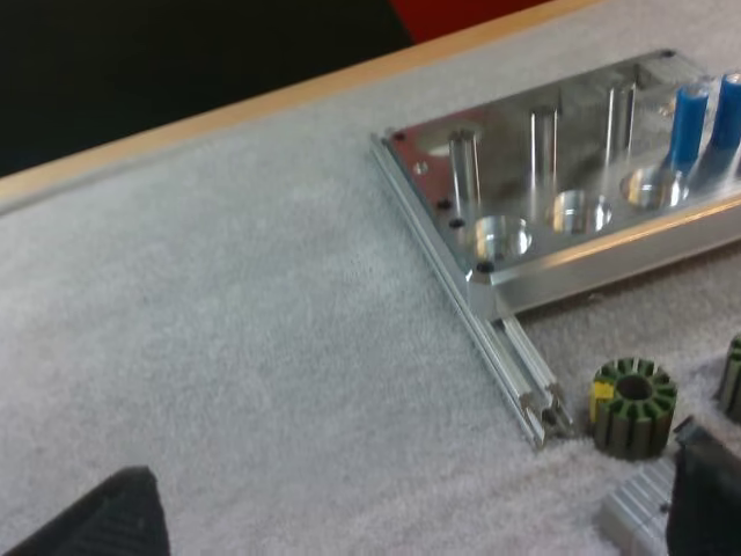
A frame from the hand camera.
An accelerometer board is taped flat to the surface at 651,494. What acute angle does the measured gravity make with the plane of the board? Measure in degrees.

Approximately 87 deg.

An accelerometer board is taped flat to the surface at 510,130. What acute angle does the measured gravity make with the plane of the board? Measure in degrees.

Approximately 89 deg.

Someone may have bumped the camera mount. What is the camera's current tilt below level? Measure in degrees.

Approximately 42 deg.

